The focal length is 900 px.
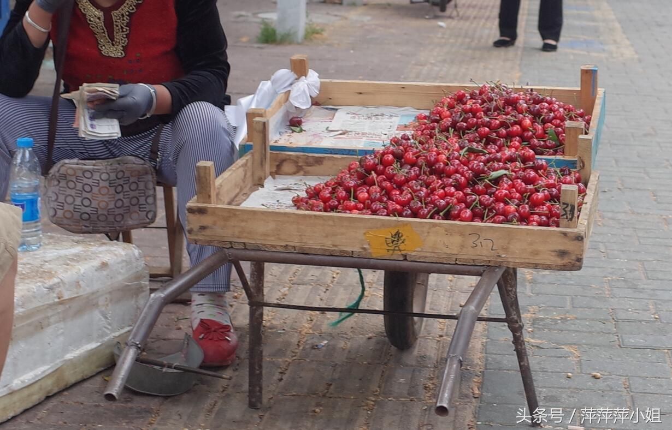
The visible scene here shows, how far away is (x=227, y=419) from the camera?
2920mm

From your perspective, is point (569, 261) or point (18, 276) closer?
point (569, 261)

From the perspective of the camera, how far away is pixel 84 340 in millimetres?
3074

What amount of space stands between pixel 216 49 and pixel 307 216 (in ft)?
4.00

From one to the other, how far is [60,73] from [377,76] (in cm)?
587

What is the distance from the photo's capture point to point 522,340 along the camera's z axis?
2795mm

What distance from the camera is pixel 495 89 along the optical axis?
3.40 meters

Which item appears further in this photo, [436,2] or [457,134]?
[436,2]

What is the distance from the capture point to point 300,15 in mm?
10484

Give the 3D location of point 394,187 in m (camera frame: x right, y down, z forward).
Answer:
(0.18, -0.08, 2.73)

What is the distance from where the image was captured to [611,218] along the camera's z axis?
5074 mm

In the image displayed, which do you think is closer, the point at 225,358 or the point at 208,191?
the point at 208,191

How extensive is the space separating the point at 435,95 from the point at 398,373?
3.73 ft

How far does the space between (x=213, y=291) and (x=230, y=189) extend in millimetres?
560

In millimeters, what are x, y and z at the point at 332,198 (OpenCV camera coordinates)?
(-9, -48, 2693)

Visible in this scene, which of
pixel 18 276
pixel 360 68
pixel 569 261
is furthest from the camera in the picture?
pixel 360 68

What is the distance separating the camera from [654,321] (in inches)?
147

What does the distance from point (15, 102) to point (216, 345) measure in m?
1.16

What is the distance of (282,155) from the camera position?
3.11 meters

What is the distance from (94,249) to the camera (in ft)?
10.4

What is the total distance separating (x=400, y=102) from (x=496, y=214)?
127 cm

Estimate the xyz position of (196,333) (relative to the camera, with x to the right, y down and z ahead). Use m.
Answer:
(-0.49, 0.42, 3.20)

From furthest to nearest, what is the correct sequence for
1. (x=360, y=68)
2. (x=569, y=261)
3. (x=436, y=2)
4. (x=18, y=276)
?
(x=436, y=2) → (x=360, y=68) → (x=18, y=276) → (x=569, y=261)
